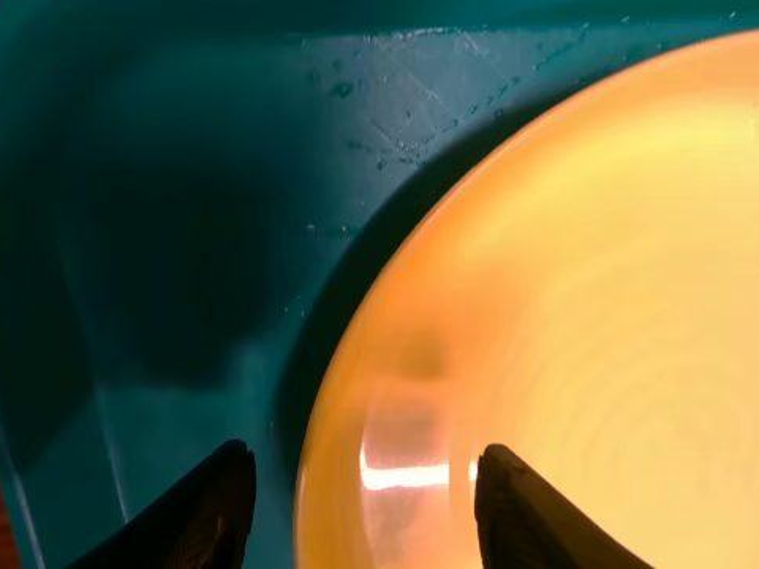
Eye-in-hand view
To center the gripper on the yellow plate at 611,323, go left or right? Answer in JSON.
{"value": "right"}
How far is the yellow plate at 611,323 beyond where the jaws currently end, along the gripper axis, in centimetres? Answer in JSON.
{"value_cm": 3.1}
